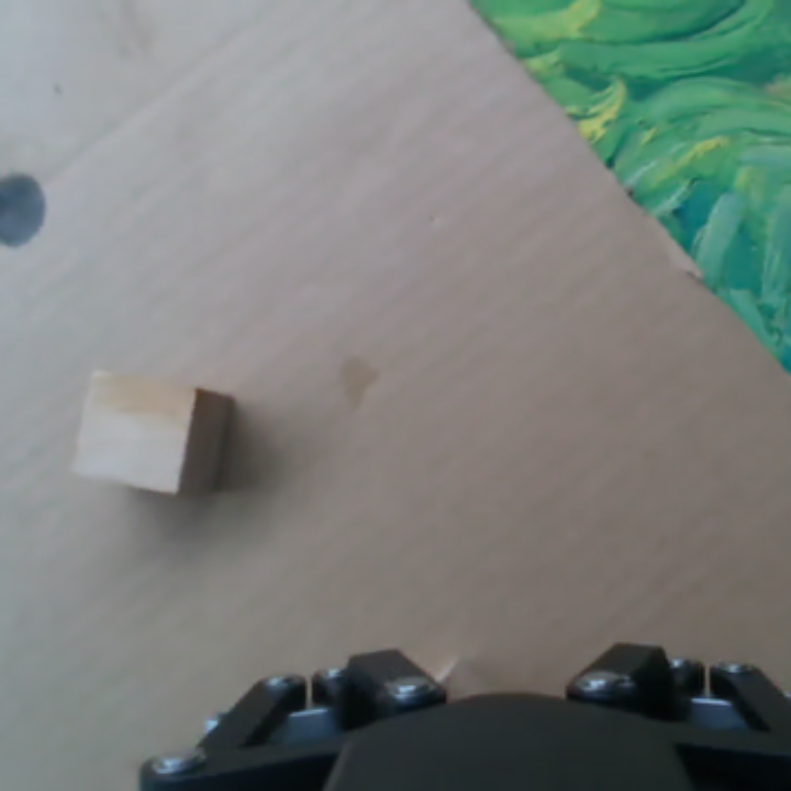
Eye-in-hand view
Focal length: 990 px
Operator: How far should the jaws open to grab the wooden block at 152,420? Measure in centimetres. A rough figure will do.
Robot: Roughly 4 cm
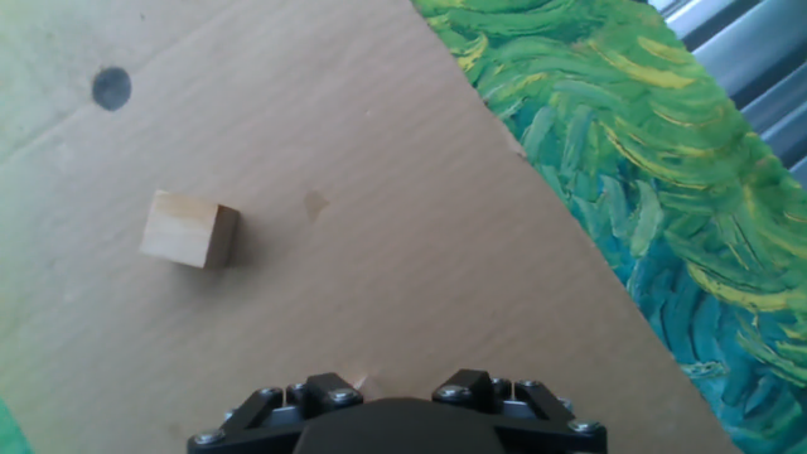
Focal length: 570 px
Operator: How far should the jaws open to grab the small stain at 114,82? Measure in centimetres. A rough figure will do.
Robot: Roughly 2 cm
